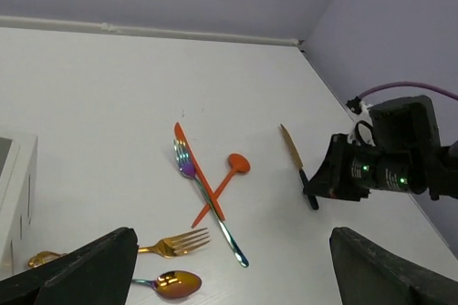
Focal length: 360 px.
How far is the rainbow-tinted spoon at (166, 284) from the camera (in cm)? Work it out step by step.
True size ≈ 3.0 cm
Edges: (166, 272), (166, 299)
Size in the image = 299 - 272 = 27 px
Distance = focal length · true size / size in the image = 360 · 3.0 / 27 = 40.0 cm
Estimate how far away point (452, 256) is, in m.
0.752
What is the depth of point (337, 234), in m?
0.141
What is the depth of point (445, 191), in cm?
41.6
